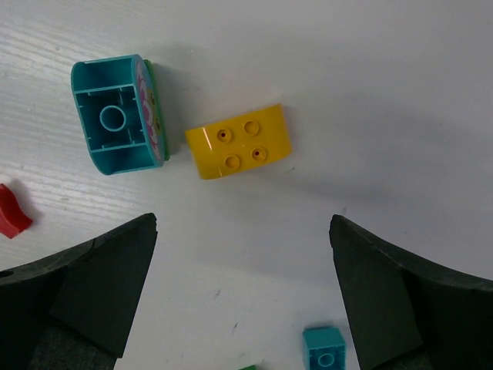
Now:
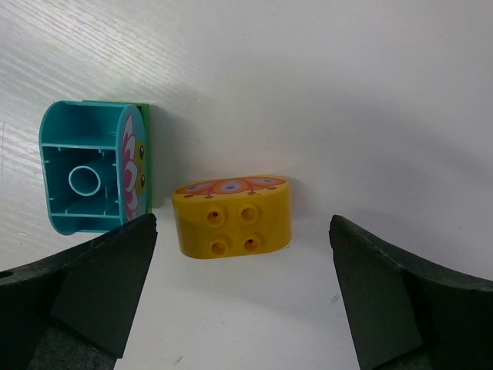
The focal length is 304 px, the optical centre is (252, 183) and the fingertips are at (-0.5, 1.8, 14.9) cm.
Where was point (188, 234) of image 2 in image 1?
[204, 156]
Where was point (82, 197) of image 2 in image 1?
[113, 134]
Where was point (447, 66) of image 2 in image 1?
out of view
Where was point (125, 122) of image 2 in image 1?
[136, 65]
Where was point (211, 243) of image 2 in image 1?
[224, 158]
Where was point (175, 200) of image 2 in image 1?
[188, 133]
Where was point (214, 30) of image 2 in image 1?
out of view
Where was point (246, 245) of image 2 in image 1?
[254, 157]
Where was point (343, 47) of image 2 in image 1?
out of view
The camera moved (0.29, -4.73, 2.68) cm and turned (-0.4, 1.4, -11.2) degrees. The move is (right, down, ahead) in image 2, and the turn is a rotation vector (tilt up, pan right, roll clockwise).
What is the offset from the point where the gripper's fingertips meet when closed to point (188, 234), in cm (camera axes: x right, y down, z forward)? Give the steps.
In image 1: (204, 156)
Lens distortion: small
With the camera's turn undone = (204, 156) rotated by (0.4, -1.4, 11.2) degrees = (203, 144)
Parallax in y = 144 - 234 = -90 px
Pixels from centre = 144 - 183 = -39 px
Depth = (focal length * move down - pixels from centre * move ahead) / parallax = (304 * (-4.73) - (-39) * 2.68) / (-90) = (-1437.92 - (-104.52)) / (-90) = -1333.4 / (-90) = 14.8 cm
Right of the camera = (x - centre x) * depth / focal length = (188 - 252) * 14.8 / 304 = -3.1 cm
Down from the camera = (y - centre y) * depth / focal length = (234 - 183) * 14.8 / 304 = 2.5 cm
Offset = (right, down, depth) - fingertips = (-3.1, 2.5, 14.8) - (-0.5, 1.8, 14.9) = (-2.6, 0.7, -0.1) cm
Between the fingers? maybe
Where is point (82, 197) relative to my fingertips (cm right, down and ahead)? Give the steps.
In image 1: (113, 134)
Lens distortion: small
With the camera's turn undone = (113, 134) rotated by (0.4, -1.4, 11.2) degrees = (116, 104)
Parallax in y = 104 - 197 = -93 px
Pixels from centre = 104 - 183 = -79 px
Depth = (focal length * move down - pixels from centre * move ahead) / parallax = (304 * (-4.73) - (-79) * 2.68) / (-93) = (-1437.92 - (-211.72)) / (-93) = -1226.2 / (-93) = 13.2 cm
Right of the camera = (x - centre x) * depth / focal length = (82 - 252) * 13.2 / 304 = -7.4 cm
Down from the camera = (y - centre y) * depth / focal length = (197 - 183) * 13.2 / 304 = 0.6 cm
Offset = (right, down, depth) - fingertips = (-7.4, 0.6, 13.2) - (-0.5, 1.8, 14.9) = (-6.9, -1.2, -1.7) cm
Between the fingers? no
